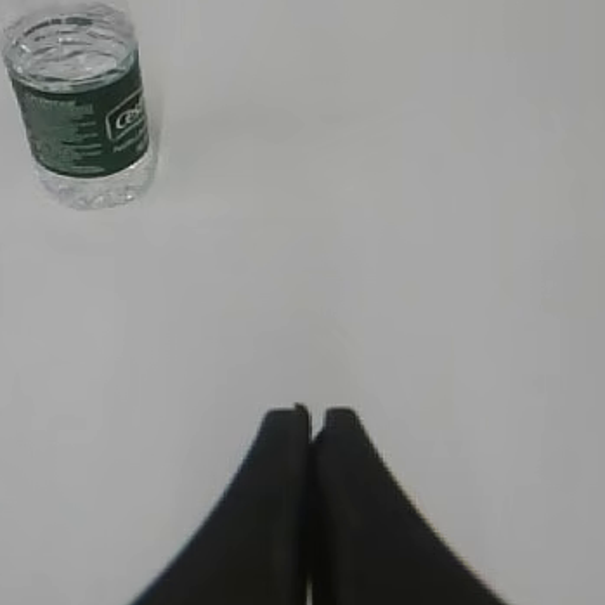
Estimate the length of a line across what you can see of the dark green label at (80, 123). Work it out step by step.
Physical size ≈ 5.7 cm
Edge pixels: (27, 132), (143, 114)
Apparent size = √((143 - 27)² + (132 - 114)²) = 117 px
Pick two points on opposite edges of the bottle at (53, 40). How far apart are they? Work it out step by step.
Physical size ≈ 6.0 cm
Edge pixels: (2, 55), (130, 19)
Apparent size = √((130 - 2)² + (55 - 19)²) = 133 px
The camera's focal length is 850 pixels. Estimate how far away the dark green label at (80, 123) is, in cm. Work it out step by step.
Depth = focal length × physical size / apparent size = 850 × 5.7 / 117 = 41.4 cm
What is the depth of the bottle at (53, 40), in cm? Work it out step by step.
Depth = focal length × physical size / apparent size = 850 × 6.0 / 133 = 38.3 cm
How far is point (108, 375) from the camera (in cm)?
38.4
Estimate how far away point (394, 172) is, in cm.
47.4
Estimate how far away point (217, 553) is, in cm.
8.1
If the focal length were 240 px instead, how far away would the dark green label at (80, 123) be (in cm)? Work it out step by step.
Depth = focal length × physical size / apparent size = 240 × 5.7 / 117 = 11.7 cm
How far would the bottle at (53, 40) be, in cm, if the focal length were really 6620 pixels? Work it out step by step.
Depth = focal length × physical size / apparent size = 6620 × 6.0 / 133 = 298.6 cm
